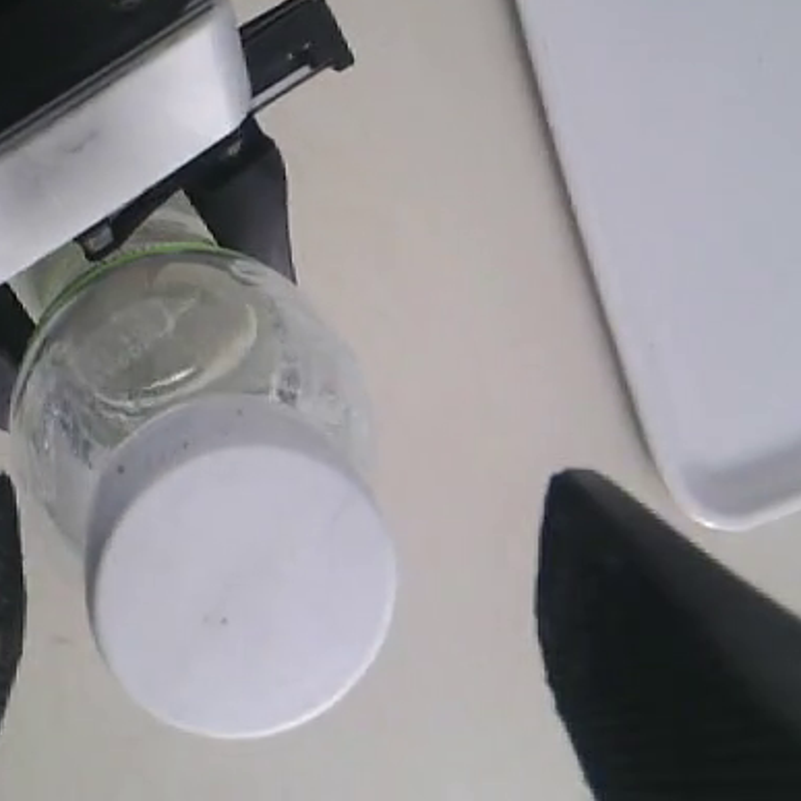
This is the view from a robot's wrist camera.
The white bottle cap at (241,595) lies roughly 1.0 cm from the fingertips.
